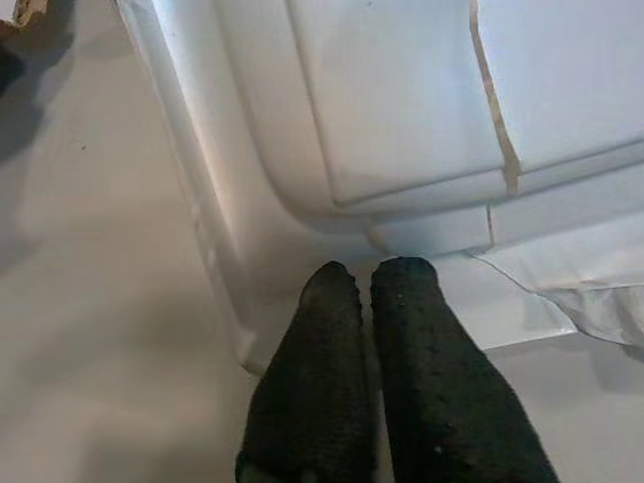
Depth estimate for the surface at (515, 410), please.
a) 60 mm
b) 30 mm
c) 117 mm
d) 230 mm
a) 60 mm
What's the depth of the surface at (190, 370) in this frame?
a) 109 mm
b) 39 mm
c) 66 mm
a) 109 mm
What's the depth of the surface at (125, 410) in this frame?
a) 108 mm
b) 53 mm
c) 26 mm
a) 108 mm
Can you tell how far the surface at (10, 443) is from the camera?
a) 109 mm
b) 168 mm
c) 259 mm
a) 109 mm
